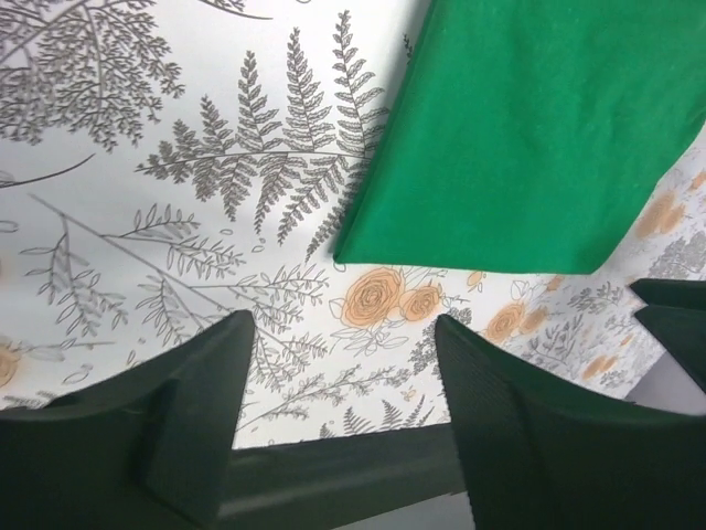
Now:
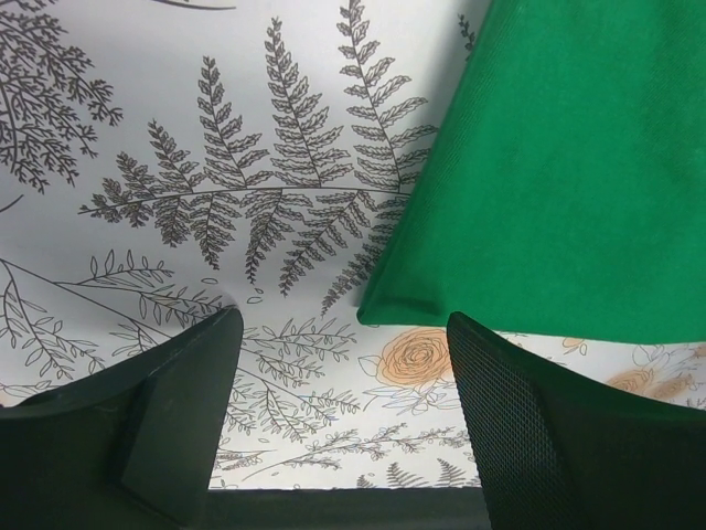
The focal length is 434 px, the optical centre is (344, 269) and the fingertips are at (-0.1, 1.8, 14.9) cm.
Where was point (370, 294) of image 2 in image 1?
[343, 241]
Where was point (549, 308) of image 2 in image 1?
[461, 245]
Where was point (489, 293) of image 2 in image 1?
[423, 234]
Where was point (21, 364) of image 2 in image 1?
[52, 322]
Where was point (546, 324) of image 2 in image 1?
[459, 257]
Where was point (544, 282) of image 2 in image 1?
[457, 224]
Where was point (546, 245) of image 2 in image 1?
[457, 197]
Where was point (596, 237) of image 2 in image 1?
[485, 192]
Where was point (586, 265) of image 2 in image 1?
[482, 209]
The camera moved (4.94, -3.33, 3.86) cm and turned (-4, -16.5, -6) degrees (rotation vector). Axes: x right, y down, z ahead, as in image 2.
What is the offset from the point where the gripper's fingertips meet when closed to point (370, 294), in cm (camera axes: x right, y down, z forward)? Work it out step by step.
Same point in image 1: (343, 241)
Lens distortion: small
Without the rotation = (343, 241) rotated by (4, 16.5, 6) degrees = (477, 215)
Parallax in x = 477 - 370 = 107 px
Pixels from centre = 477 - 344 = 133 px
Depth = (focal length * move right - pixels from centre * move ahead) / parallax = (434 * 4.94 - 133 * 3.86) / 107 = (2143.96 - 513.38) / 107 = 1630.58 / 107 = 15.2 cm
Right of the camera = (x - centre x) * depth / focal length = (370 - 344) * 15.2 / 434 = 0.9 cm
Down from the camera = (y - centre y) * depth / focal length = (294 - 269) * 15.2 / 434 = 0.9 cm
From the fingertips = (right, down, depth) - fingertips = (0.9, 0.9, 15.2) - (-0.1, 1.8, 14.9) = (1.0, -0.9, 0.3) cm
Would closing now pinch that exact spot? maybe
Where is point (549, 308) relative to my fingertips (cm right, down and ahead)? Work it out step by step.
Same point in image 1: (461, 245)
Lens distortion: small
Without the rotation = (461, 245) rotated by (4, 16.5, 6) degrees = (616, 230)
Parallax in y = 230 - 308 = -78 px
Pixels from centre = 230 - 269 = -39 px
Depth = (focal length * move down - pixels from centre * move ahead) / parallax = (434 * (-3.33) - (-39) * 3.86) / (-78) = (-1445.22 - (-150.54)) / (-78) = -1294.68 / (-78) = 16.6 cm
Right of the camera = (x - centre x) * depth / focal length = (549 - 344) * 16.6 / 434 = 7.8 cm
Down from the camera = (y - centre y) * depth / focal length = (308 - 269) * 16.6 / 434 = 1.5 cm
From the fingertips = (right, down, depth) - fingertips = (7.8, 1.5, 16.6) - (-0.1, 1.8, 14.9) = (7.9, -0.3, 1.7) cm
Would closing now pinch that exact spot? no
